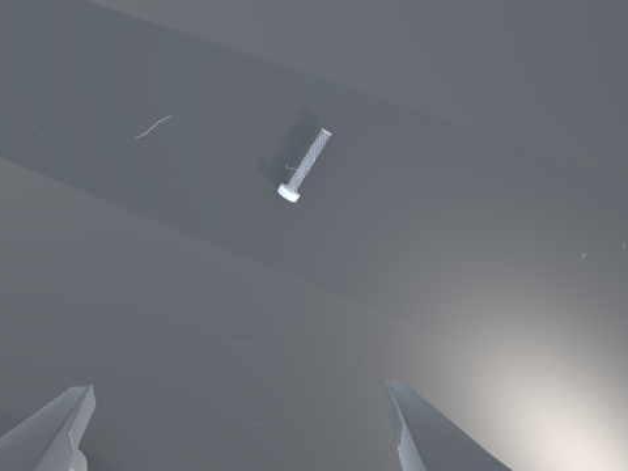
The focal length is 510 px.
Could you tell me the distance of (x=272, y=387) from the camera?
316 mm

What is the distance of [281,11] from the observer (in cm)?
23.5

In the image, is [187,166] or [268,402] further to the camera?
[268,402]

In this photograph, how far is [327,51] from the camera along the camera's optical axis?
24.5 cm

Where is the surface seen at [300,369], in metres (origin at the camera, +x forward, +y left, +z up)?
(0.314, 0.009, -0.083)

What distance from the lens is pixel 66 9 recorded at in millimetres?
220

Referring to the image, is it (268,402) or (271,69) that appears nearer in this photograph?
(271,69)

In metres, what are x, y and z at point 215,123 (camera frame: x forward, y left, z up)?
(0.249, 0.049, 0.056)

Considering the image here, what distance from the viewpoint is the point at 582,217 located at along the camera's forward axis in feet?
0.998

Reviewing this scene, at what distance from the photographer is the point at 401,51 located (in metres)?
0.251

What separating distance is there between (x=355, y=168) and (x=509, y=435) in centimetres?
22.9

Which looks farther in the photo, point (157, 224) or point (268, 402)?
point (268, 402)

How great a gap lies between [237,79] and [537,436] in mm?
317

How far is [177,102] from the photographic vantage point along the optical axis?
243mm

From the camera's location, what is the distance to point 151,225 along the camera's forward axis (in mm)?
263

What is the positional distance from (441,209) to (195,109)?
14.4cm

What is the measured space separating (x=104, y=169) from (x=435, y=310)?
8.11 inches
